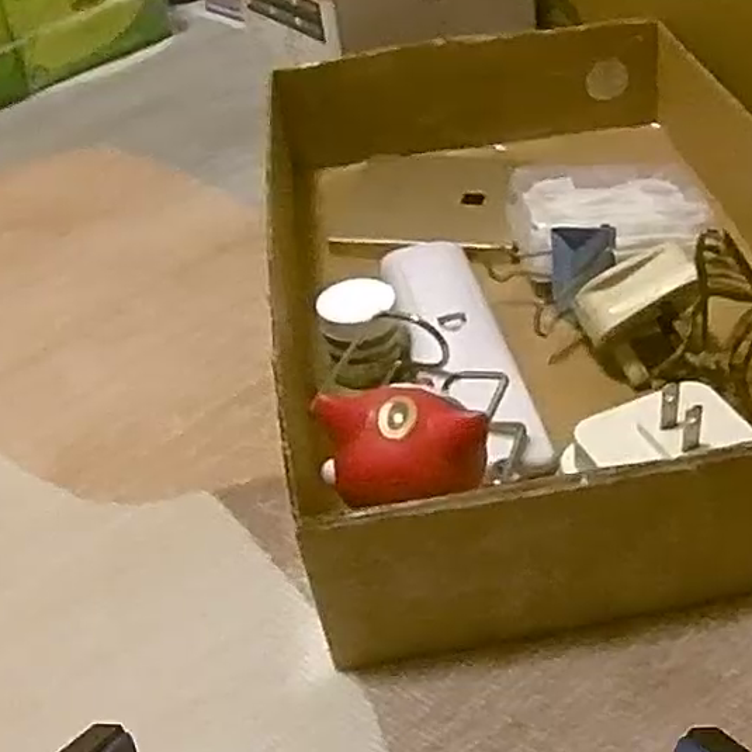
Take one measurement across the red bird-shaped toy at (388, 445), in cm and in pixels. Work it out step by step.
True size: about 4.4 cm
Edge pixels: (335, 452), (487, 433)
Size in pixels = sqrt((487 - 335)^2 + (452 - 433)^2) = 153 px
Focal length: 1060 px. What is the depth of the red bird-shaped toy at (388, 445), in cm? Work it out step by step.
Depth = focal length * true size / size in pixels = 1060 * 4.4 / 153 = 30.5 cm
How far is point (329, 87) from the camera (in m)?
0.523
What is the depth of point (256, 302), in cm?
47.5
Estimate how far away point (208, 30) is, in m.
0.771
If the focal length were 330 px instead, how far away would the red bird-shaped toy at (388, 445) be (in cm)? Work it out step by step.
Depth = focal length * true size / size in pixels = 330 * 4.4 / 153 = 9.5 cm
